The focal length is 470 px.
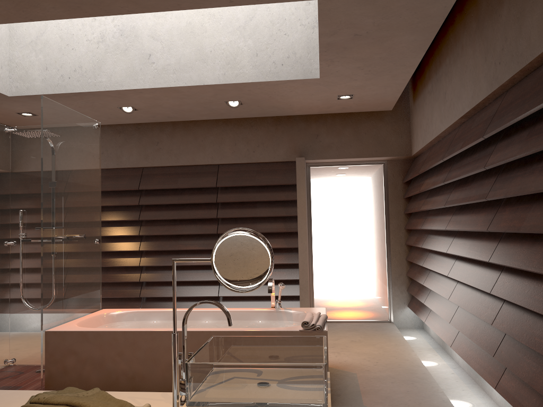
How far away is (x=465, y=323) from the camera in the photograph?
3.48 meters

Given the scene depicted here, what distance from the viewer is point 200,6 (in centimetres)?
275

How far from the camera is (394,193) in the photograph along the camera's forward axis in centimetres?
581

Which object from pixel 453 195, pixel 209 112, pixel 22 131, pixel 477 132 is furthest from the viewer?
pixel 209 112

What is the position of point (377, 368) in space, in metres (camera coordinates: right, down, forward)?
(0.88, 1.38, 3.92)

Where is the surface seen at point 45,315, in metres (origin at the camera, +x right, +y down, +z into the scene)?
(-1.63, 0.81, 3.39)

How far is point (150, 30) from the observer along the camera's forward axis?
4.33 metres

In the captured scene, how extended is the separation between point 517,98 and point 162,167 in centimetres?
437

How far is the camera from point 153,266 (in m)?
5.86

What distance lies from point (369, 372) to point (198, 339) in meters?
1.50

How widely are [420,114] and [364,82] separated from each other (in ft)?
3.46

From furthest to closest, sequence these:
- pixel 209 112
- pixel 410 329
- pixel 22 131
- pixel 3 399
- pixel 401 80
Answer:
pixel 410 329 > pixel 209 112 > pixel 401 80 > pixel 22 131 > pixel 3 399

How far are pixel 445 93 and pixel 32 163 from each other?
12.3 feet

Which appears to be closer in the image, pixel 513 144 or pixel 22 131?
pixel 513 144

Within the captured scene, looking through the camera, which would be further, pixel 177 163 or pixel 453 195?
pixel 177 163

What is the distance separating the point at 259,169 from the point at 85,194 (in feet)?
7.59

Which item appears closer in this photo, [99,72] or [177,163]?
[99,72]

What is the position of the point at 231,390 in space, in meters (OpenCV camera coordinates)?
(-0.11, 0.53, 1.34)

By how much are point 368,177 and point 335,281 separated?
1.37m

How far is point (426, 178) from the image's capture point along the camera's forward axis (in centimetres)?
481

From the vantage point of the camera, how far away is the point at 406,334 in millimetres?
5402

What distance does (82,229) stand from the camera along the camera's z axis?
13.0ft

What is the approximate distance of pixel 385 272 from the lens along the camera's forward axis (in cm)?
581
